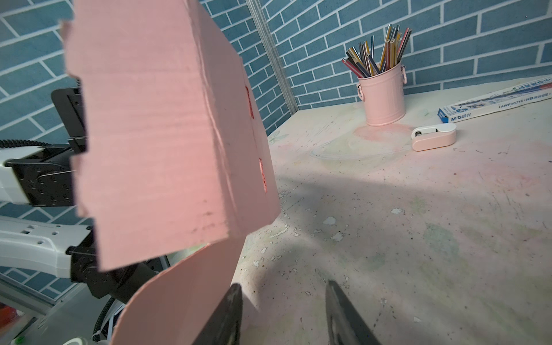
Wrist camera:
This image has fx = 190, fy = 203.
(1) How far off is the box seen at [167, 134] from whoever took this picture in inches? Tell me briefly.
Solution: About 2.5 inches from the camera.
(2) Say how far the box seen at [167, 134] is from the point at [314, 44]. [inches] Tell me briefly.
Solution: About 31.1 inches, straight-line.
(3) Range to the point at [511, 298] in inches? Tell me briefly.
Solution: Around 7.0 inches.
(4) Which of the two, the point at [314, 44] or the point at [82, 265], is further from the camera? Answer in a sentence.
Solution: The point at [314, 44] is further.
